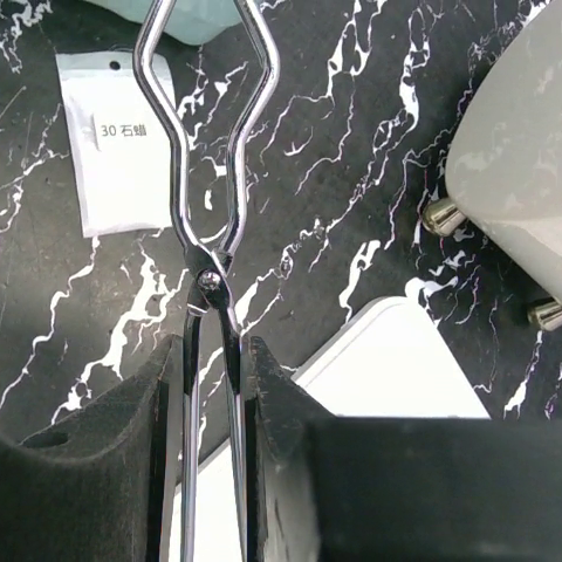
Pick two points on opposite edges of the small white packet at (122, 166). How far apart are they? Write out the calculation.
Physical span: about 9.5 cm
Edges: (105, 51), (132, 229)
Span in pixels = sqrt((132 - 105)^2 + (229 - 51)^2) = 180 px
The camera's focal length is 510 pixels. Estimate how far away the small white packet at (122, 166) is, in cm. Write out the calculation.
Depth = focal length * physical span / span in pixels = 510 * 9.5 / 180 = 26.9 cm
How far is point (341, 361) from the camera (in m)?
0.313
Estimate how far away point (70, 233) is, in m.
0.264
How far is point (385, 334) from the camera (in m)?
0.327
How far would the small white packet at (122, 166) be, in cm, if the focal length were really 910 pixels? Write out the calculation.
Depth = focal length * physical span / span in pixels = 910 * 9.5 / 180 = 48.0 cm
